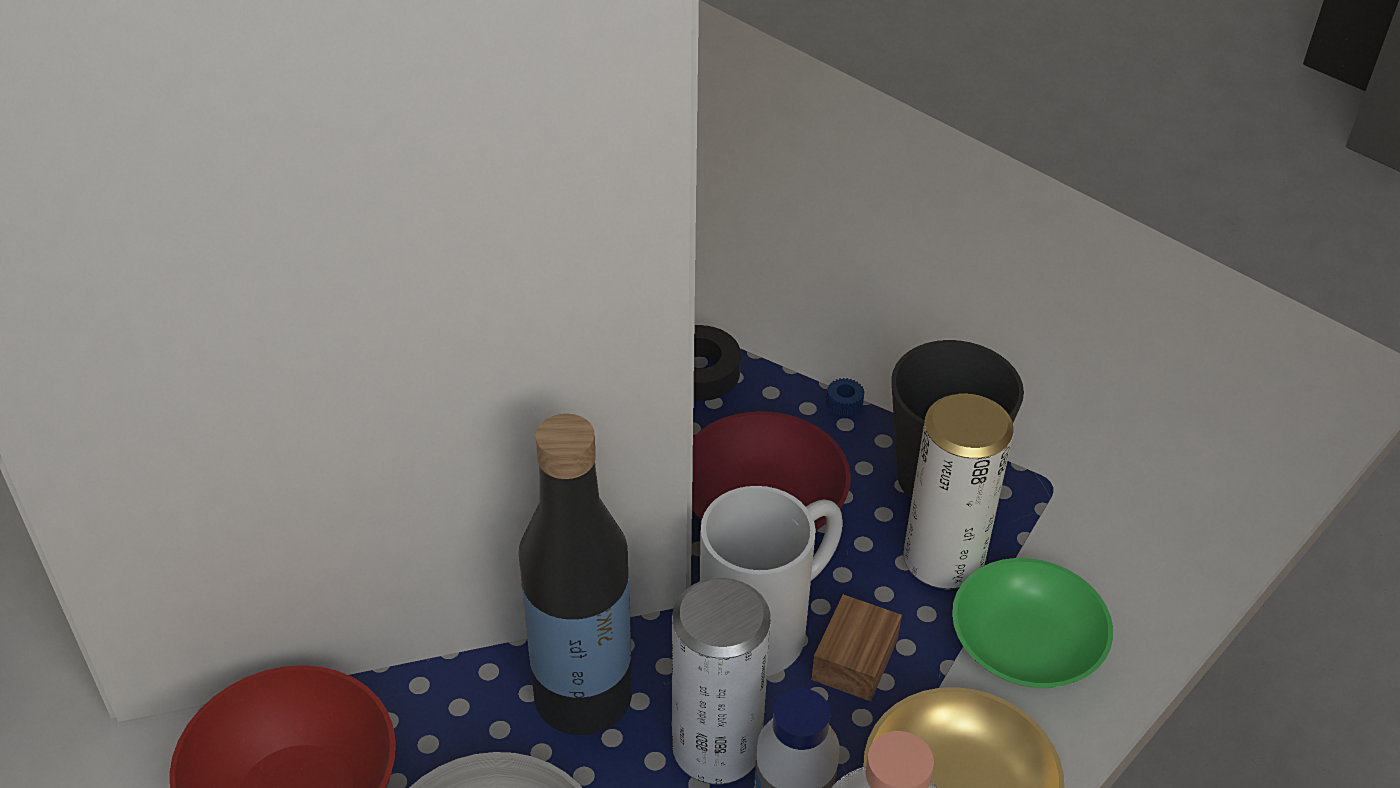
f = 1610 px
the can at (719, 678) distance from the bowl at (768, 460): 27.7 centimetres.
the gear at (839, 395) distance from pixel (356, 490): 39.7 centimetres.
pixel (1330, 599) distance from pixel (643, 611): 144.9 centimetres.
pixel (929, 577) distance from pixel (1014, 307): 28.9 centimetres.
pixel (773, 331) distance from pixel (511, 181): 48.0 centimetres.
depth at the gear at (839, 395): 114.9 centimetres.
